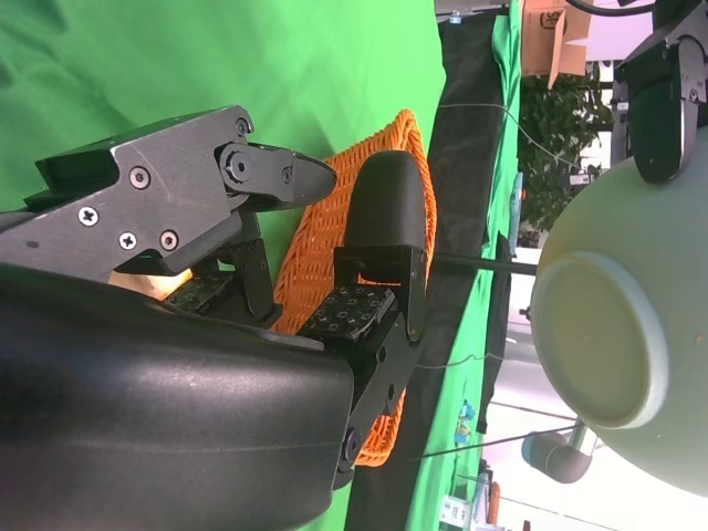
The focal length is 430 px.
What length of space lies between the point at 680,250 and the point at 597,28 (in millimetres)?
2506

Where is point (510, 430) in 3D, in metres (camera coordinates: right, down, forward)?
(0.608, 0.668, 1.718)

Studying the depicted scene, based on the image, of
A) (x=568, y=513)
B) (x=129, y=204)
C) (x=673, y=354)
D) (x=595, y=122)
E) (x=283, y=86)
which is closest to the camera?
(x=129, y=204)

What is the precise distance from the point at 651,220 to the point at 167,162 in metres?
0.208

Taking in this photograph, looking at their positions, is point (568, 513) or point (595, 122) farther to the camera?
point (595, 122)

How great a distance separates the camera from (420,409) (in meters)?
0.838

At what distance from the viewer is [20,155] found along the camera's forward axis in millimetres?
168

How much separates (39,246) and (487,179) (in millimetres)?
1013

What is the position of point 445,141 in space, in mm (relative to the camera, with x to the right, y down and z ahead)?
(212, -303, 1054)

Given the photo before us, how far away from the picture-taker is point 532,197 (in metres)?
3.882

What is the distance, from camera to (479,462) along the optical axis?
4.598 ft

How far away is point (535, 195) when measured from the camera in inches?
152.78

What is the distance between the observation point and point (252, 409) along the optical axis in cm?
6.5

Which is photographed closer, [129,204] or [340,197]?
[129,204]

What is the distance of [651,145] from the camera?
0.204m

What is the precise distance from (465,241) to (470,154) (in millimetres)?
226

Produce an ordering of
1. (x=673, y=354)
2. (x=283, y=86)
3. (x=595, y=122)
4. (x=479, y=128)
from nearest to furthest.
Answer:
(x=673, y=354), (x=283, y=86), (x=479, y=128), (x=595, y=122)

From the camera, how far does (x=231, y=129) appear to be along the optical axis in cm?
9.5

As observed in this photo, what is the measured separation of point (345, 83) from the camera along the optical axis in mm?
438

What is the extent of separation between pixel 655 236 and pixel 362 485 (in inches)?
29.53

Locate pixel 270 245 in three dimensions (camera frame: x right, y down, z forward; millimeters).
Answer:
(-69, -15, 340)

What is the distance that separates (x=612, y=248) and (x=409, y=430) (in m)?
0.697

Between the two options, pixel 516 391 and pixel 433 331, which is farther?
pixel 516 391
